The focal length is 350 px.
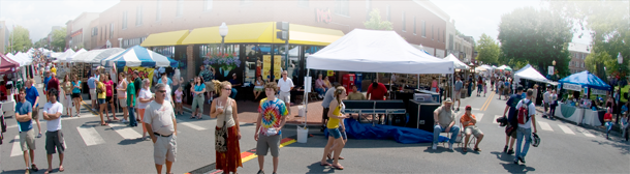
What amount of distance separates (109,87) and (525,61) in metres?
39.7

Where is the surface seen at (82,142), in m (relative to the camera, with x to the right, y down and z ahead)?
(-5.25, 1.25, 7.95)

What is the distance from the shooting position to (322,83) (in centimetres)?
1653

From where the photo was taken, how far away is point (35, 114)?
6.11m

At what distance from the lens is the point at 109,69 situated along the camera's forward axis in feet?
61.5

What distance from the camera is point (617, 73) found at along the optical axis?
22.4m

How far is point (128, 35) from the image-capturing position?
30172 mm

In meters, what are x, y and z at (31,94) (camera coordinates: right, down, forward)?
(-6.67, 0.18, 8.30)

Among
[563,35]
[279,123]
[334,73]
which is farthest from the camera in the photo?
[563,35]

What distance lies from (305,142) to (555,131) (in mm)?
9750

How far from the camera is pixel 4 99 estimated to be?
12406 mm

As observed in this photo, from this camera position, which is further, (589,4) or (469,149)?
(589,4)

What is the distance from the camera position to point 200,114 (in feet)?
38.1

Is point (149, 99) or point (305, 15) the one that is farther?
point (305, 15)

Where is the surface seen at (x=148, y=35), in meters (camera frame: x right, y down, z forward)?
(-12.26, -3.76, 25.92)

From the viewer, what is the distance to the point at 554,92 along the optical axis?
655 inches

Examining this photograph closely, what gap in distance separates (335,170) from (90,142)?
571 cm

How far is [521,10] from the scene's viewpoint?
36438 millimetres

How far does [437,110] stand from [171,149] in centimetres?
586

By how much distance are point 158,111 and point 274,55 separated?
38.9 feet

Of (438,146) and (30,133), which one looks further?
(438,146)

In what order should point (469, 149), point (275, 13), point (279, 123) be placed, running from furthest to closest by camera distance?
1. point (275, 13)
2. point (469, 149)
3. point (279, 123)

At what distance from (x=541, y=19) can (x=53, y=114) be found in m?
39.9
